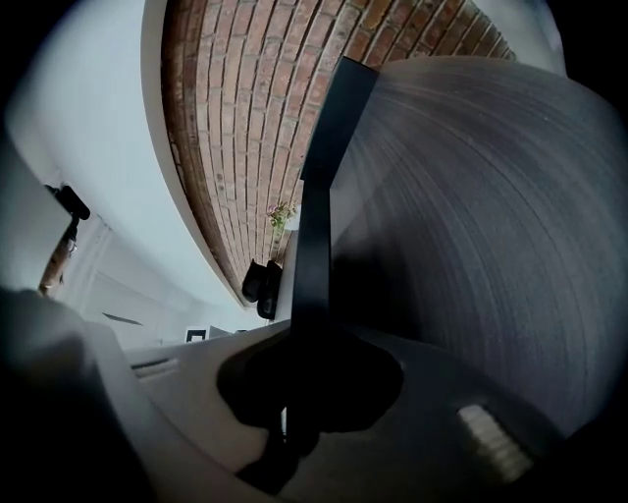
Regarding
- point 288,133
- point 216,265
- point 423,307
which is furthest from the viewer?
point 216,265

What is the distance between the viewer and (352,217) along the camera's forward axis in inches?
6.89

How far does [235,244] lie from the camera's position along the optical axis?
1.11 m

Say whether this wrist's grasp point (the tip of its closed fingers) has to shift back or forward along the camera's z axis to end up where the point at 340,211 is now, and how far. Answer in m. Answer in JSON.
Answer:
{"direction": "forward", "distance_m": 0.110}

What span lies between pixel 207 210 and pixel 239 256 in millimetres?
583

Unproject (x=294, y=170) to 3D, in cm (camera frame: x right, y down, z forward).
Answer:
(-8.3, -31.9, 58.8)

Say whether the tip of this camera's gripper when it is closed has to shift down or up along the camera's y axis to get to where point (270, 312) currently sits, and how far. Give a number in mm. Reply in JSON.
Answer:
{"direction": "down", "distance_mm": 407}

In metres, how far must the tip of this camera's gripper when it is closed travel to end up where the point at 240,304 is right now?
3.68

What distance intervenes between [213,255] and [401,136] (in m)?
1.58

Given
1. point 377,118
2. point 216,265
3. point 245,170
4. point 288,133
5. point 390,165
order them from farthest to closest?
point 216,265 → point 245,170 → point 288,133 → point 377,118 → point 390,165

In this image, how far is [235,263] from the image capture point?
1.42 m

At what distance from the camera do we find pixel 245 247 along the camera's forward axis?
1137 millimetres

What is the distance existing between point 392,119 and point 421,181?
0.10 meters

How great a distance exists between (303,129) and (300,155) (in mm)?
105

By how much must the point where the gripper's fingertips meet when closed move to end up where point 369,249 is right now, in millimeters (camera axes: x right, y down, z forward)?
(56, -50, 20)

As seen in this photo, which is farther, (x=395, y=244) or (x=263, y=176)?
(x=263, y=176)

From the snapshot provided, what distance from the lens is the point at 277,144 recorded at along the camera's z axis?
49.7 cm

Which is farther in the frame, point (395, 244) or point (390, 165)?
point (390, 165)

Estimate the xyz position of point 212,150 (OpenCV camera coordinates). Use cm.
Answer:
(-43.5, -40.5, 49.7)

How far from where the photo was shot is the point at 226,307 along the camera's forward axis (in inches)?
140.13

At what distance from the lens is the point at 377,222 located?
124 millimetres

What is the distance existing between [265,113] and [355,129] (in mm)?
389

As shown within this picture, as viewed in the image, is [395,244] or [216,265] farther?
[216,265]

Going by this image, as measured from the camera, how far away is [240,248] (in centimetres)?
115.7

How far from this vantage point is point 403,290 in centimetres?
7.9

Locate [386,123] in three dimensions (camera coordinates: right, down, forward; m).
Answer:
(0.081, -0.138, 0.129)

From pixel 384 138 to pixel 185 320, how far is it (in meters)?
4.89
